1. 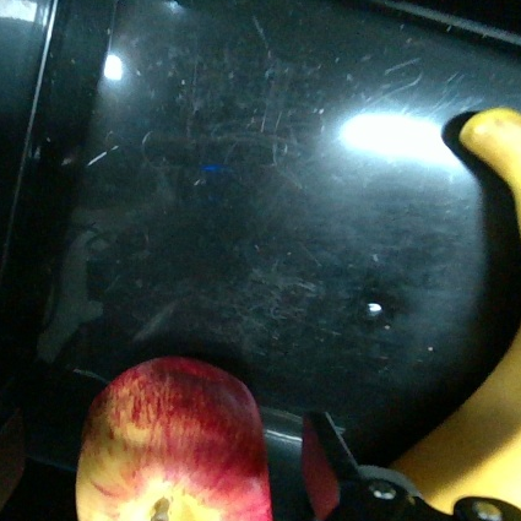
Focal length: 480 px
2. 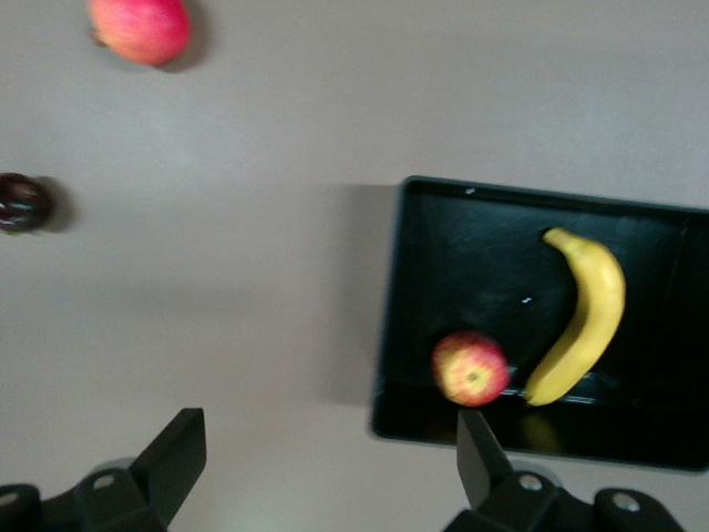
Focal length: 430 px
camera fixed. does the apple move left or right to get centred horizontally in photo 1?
right
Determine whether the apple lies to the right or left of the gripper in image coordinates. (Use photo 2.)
right
